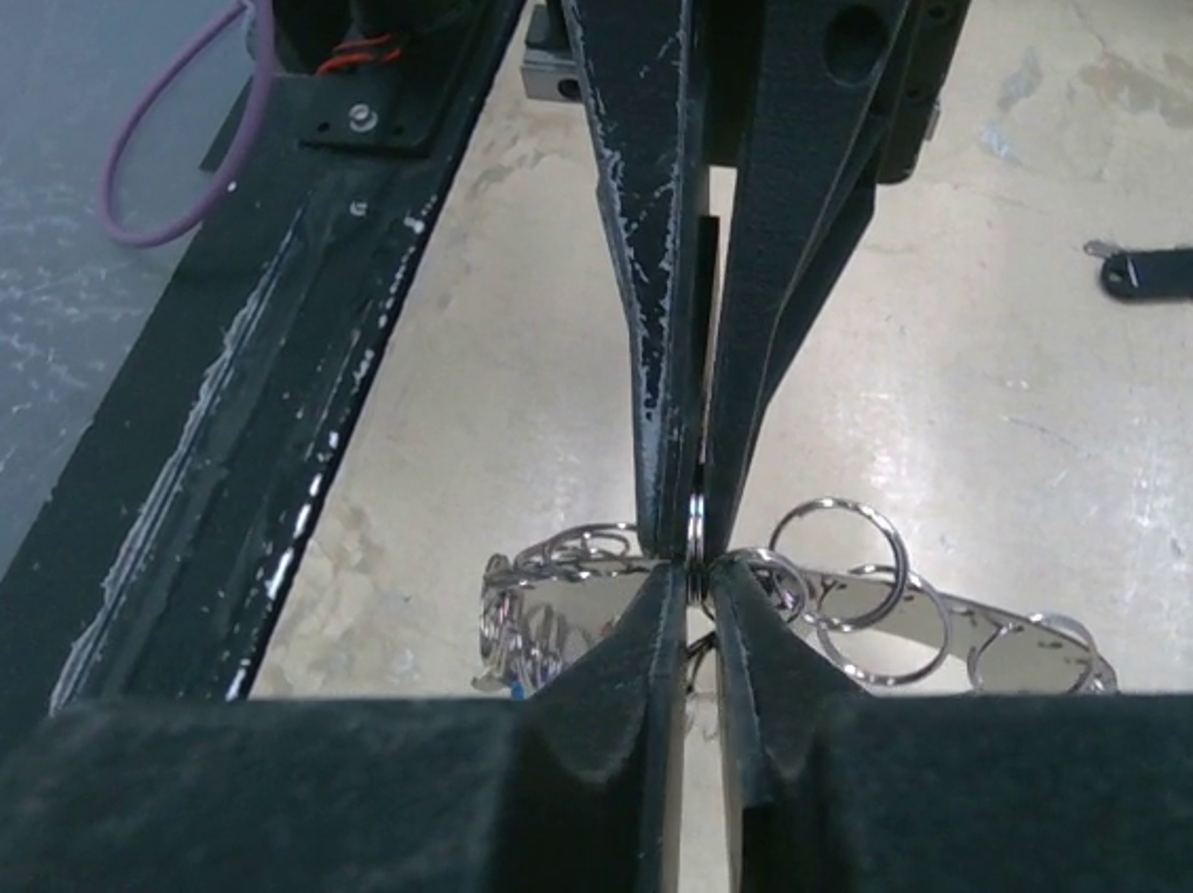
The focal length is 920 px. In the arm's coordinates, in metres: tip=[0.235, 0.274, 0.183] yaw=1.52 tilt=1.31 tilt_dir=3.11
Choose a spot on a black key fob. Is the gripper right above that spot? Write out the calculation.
Black key fob: pixel (1160, 275)
Spot straight below the gripper: (702, 560)
Error right in the picture ≈ 0.164 m
Error up in the picture ≈ 0.167 m
Picture right, in the arm's axes = (cos(yaw), sin(yaw)) = (cos(1.52), sin(1.52)) = (0.051, 0.999)
Picture up, in the arm's axes = (-sin(yaw), cos(yaw)) = (-0.999, 0.051)
Move = error right × picture right + error up × picture up = 0.164 × (0.051, 0.999) + 0.167 × (-0.999, 0.051) = (-0.158, 0.172) m
Target = tip + move = (0.235, 0.274) + (-0.158, 0.172) = (0.077, 0.446) m
Distance to move = √((-0.158)² + 0.172²) = 0.234 m
Lined up (within 0.02 m)? 0.234 ≥ 0.02, so no
